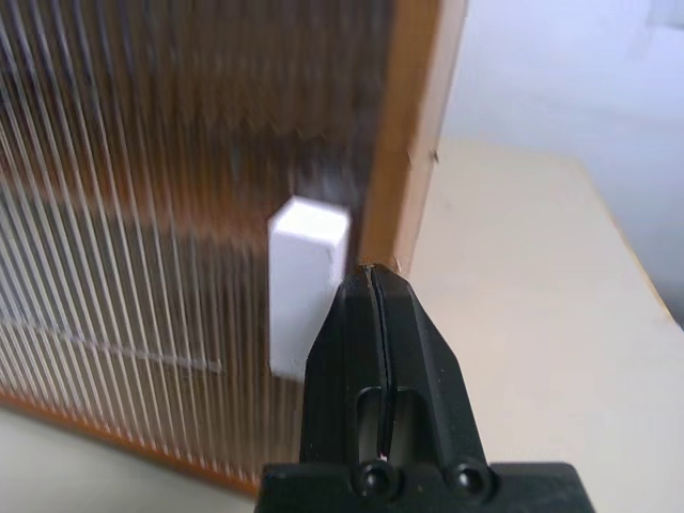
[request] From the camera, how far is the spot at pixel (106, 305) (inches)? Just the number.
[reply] 6
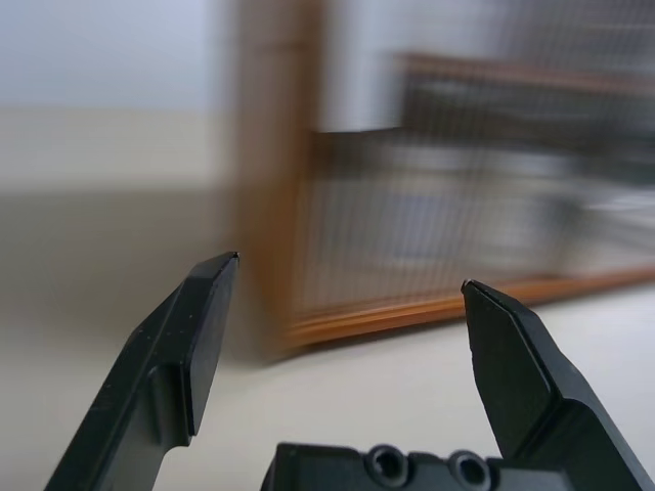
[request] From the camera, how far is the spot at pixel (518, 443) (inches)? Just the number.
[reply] 3
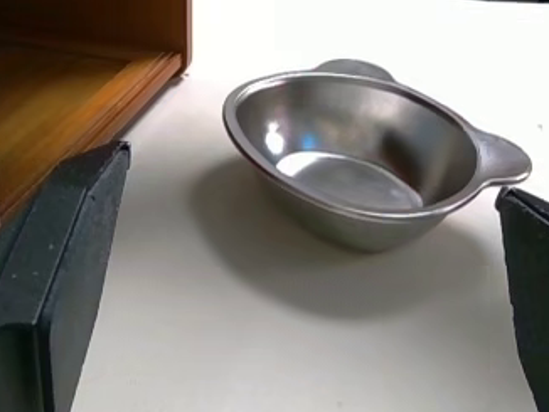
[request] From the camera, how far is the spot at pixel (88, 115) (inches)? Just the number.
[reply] 14
